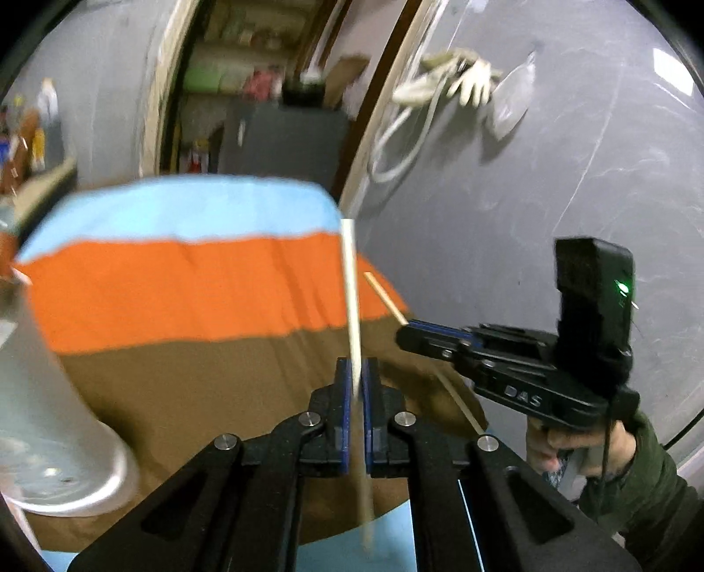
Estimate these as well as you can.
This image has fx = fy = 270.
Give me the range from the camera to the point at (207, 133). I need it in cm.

141.2 cm

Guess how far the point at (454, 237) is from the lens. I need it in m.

0.777 m

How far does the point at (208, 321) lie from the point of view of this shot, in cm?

20.8 cm

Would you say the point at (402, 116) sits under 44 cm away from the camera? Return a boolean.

false

